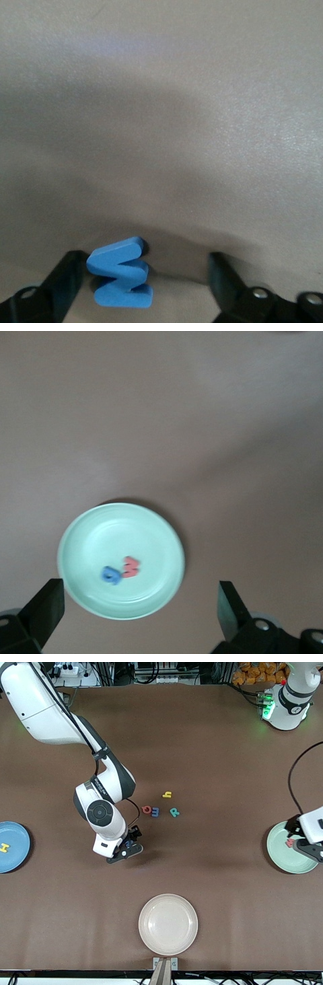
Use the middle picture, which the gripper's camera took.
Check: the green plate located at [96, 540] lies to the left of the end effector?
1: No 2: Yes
2

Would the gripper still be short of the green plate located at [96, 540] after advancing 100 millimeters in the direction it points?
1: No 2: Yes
2

